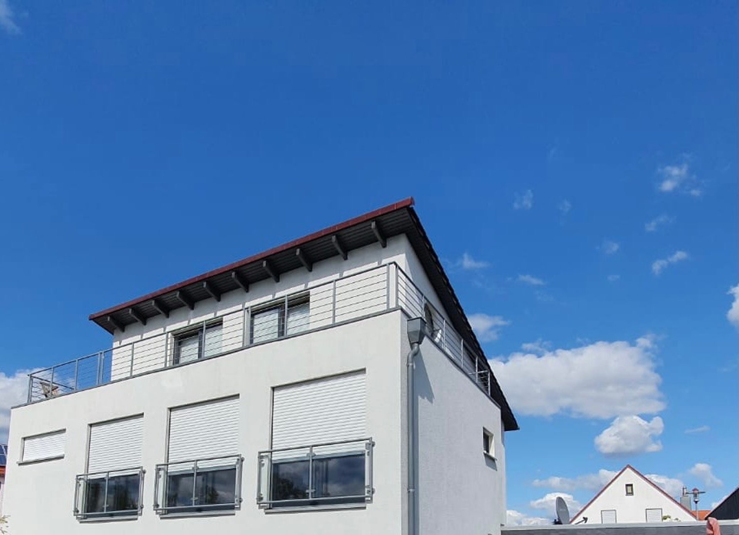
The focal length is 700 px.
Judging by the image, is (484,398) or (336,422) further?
(484,398)

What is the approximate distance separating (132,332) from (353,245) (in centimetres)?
764

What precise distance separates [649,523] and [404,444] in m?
6.22

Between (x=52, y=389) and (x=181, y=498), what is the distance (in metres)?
6.61

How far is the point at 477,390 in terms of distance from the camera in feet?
50.1

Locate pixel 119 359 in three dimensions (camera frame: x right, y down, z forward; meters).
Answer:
(-6.72, 2.48, 18.97)

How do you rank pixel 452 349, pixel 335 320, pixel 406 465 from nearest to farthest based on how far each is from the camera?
pixel 406 465, pixel 335 320, pixel 452 349

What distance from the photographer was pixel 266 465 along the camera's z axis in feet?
39.9

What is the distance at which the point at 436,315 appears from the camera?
1648 cm

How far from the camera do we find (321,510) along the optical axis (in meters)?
11.2

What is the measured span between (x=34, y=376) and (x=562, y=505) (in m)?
13.8

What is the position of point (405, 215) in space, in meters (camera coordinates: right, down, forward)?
(0.75, -1.07, 14.45)

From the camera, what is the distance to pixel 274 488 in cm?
1196

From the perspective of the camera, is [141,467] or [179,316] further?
[179,316]

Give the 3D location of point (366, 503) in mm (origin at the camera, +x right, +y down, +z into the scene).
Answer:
(-38, 3624, 10836)

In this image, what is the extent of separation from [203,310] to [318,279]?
3620 mm

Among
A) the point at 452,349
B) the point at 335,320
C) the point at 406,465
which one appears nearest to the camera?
the point at 406,465

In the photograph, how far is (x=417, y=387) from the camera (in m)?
11.6

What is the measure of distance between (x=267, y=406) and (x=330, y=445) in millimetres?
1614

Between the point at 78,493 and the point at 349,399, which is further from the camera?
the point at 78,493

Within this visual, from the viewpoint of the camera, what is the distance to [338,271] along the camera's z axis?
51.5ft

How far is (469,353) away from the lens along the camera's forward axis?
1845cm

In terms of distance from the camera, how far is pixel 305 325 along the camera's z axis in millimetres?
15555
